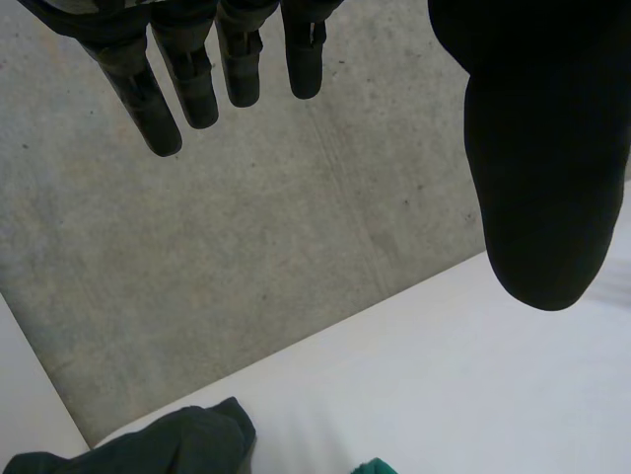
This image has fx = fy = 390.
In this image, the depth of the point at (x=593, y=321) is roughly 41.6 cm.
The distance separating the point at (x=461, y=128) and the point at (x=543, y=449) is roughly 59.1 cm.
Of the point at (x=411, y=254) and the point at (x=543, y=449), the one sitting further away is the point at (x=411, y=254).
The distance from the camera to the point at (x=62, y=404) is 61.1 cm.
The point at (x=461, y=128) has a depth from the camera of 74.0 cm.
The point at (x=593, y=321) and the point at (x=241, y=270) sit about 50.0 cm from each other.
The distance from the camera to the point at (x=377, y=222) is 71.4 cm.
